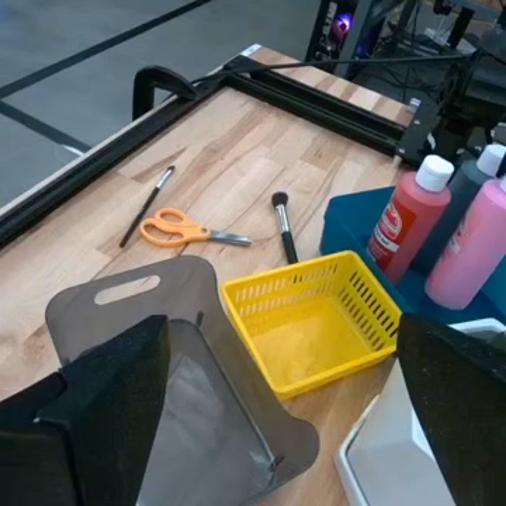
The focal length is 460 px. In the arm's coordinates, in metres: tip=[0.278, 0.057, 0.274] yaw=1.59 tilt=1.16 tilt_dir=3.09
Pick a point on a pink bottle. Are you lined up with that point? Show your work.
Pink bottle: at (502, 211)
Where the gripper would land if lowered straight down: below the image
Offset right in the image: about 0.229 m
Offset up in the image: about 0.244 m
Image right, in the arm's axes = (cos(yaw), sin(yaw)) = (cos(1.59), sin(1.59)) = (-0.019, 1.000)
Image up, in the arm's axes = (-sin(yaw), cos(yaw)) = (-1.000, -0.019)
Move = offset right * image right + offset up * image up = 0.229 * (-0.019, 1.000) + 0.244 * (-1.000, -0.019) = (-0.248, 0.224) m
Goal = tip + move = (0.278, 0.057) + (-0.248, 0.224) = (0.030, 0.281) m
Distance to move = sqrt((-0.248)^2 + 0.224^2) = 0.334 m
Lined up (within 0.02 m)? 0.334 >= 0.02, so no
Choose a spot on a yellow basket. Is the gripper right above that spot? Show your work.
Yellow basket: at (314, 314)
Where the gripper would land if lowered straight down: below the image
Offset right in the image: about 0.103 m
Offset up in the image: about 0.237 m
Image right, in the arm's axes = (cos(yaw), sin(yaw)) = (cos(1.59), sin(1.59)) = (-0.019, 1.000)
Image up, in the arm's axes = (-sin(yaw), cos(yaw)) = (-1.000, -0.019)
Move = offset right * image right + offset up * image up = 0.103 * (-0.019, 1.000) + 0.237 * (-1.000, -0.019) = (-0.239, 0.098) m
Goal = tip + move = (0.278, 0.057) + (-0.239, 0.098) = (0.039, 0.155) m
Distance to move = sqrt((-0.239)^2 + 0.098^2) = 0.258 m
Lined up (within 0.02 m)? 0.258 >= 0.02, so no
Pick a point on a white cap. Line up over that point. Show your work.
White cap: at (436, 169)
Where the gripper would land if lowered straight down: below the image
Offset right in the image: about 0.174 m
Offset up in the image: about 0.281 m
Image right, in the arm's axes = (cos(yaw), sin(yaw)) = (cos(1.59), sin(1.59)) = (-0.019, 1.000)
Image up, in the arm's axes = (-sin(yaw), cos(yaw)) = (-1.000, -0.019)
Move = offset right * image right + offset up * image up = 0.174 * (-0.019, 1.000) + 0.281 * (-1.000, -0.019) = (-0.284, 0.169) m
Goal = tip + move = (0.278, 0.057) + (-0.284, 0.169) = (-0.006, 0.226) m
Distance to move = sqrt((-0.284)^2 + 0.169^2) = 0.330 m
Lined up already (within 0.02 m)? 0.330 >= 0.02, so no
